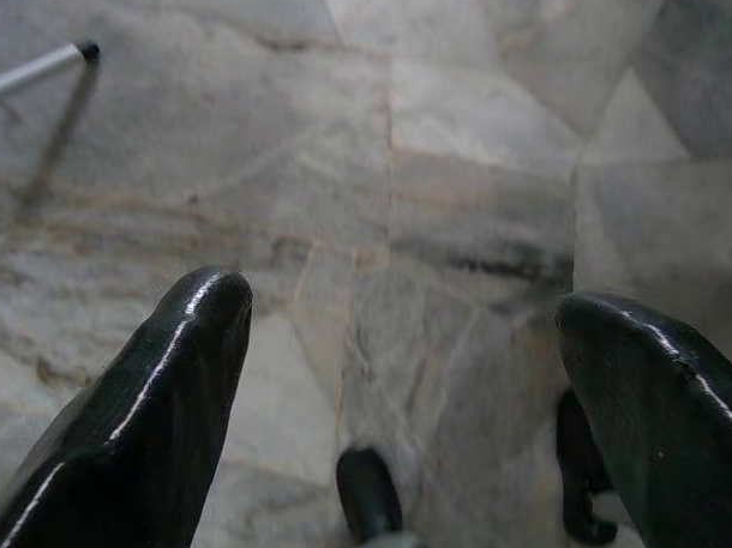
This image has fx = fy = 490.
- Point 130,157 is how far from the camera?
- 0.708 metres
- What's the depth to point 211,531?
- 0.610 metres
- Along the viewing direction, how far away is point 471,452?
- 0.630 metres
